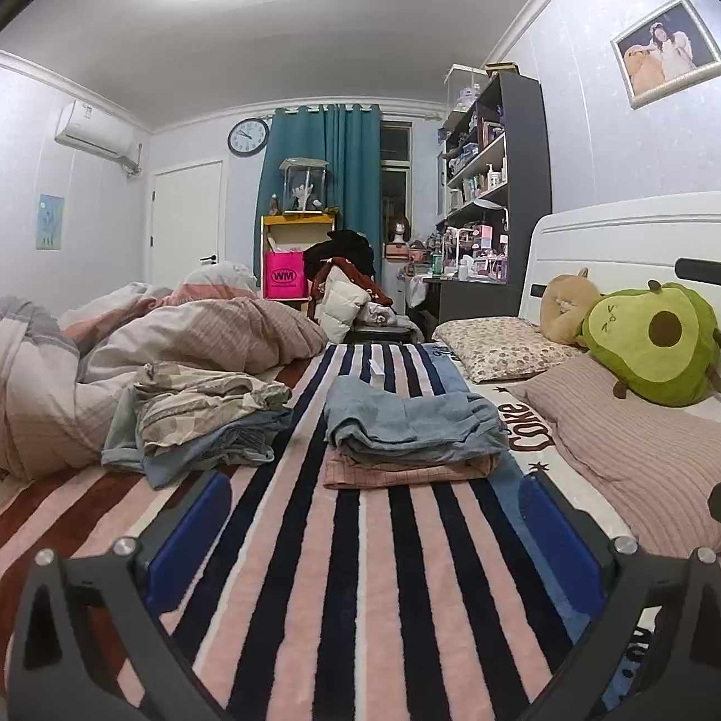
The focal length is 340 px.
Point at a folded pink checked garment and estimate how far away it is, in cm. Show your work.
Location: (406, 472)
Edge pixels: (323, 468), (489, 474)
Span in the image = sqrt((489 - 323)^2 + (474 - 468)^2) = 166 px
True span ≈ 24.7 cm
Depth = focal length * true span / span in the image = 340 * 24.7 / 166 = 50.6 cm
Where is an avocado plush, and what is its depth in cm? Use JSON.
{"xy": [656, 344], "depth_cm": 53.3}
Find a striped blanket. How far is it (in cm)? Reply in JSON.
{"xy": [323, 583], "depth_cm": 28.3}
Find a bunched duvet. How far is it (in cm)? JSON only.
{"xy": [101, 355], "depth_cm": 49.8}
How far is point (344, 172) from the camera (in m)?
2.54
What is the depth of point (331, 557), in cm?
32.0
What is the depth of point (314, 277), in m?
2.15
